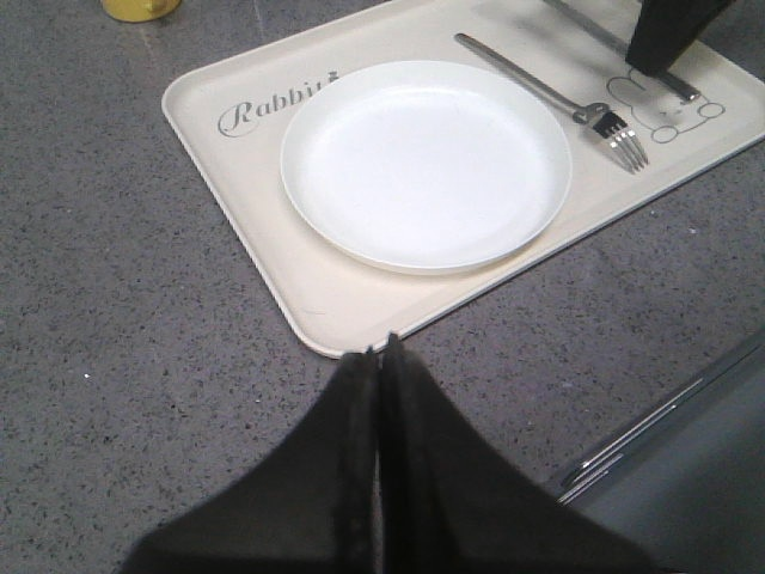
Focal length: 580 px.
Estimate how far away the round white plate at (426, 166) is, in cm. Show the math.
Actual size ≈ 18.1 cm
Opposite edges: (281, 167), (570, 167)
Size in pixels = 570 - 281 = 289 px
Distance = focal length * actual size / size in pixels = 580 * 18.1 / 289 = 36.3 cm
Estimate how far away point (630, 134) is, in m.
0.391
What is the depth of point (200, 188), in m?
0.384
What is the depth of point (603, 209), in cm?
36.7
